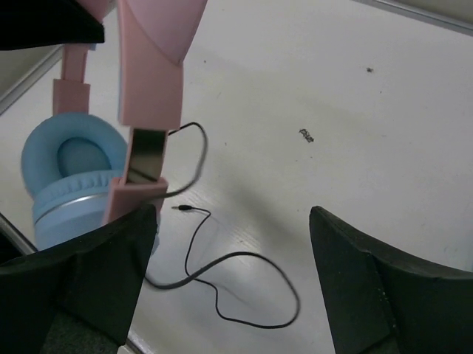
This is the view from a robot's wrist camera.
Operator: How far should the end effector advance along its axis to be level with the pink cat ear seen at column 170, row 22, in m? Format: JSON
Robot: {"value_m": 0.043}
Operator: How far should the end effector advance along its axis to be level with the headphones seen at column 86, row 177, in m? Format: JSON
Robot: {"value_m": 0.030}
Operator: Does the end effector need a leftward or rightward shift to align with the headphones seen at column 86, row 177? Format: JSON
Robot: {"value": "left"}
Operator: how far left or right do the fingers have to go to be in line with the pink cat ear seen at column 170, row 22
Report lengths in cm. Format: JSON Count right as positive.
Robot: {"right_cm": -2.4}
